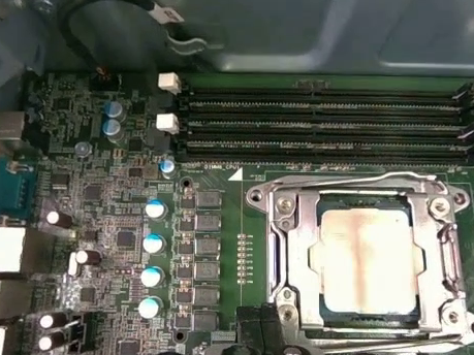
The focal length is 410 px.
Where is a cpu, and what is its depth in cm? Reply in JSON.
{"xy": [368, 259], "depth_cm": 17.4}
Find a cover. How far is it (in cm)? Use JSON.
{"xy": [447, 261], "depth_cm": 17.7}
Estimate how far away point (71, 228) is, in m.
0.185
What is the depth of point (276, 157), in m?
0.193
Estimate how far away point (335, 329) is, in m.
0.170
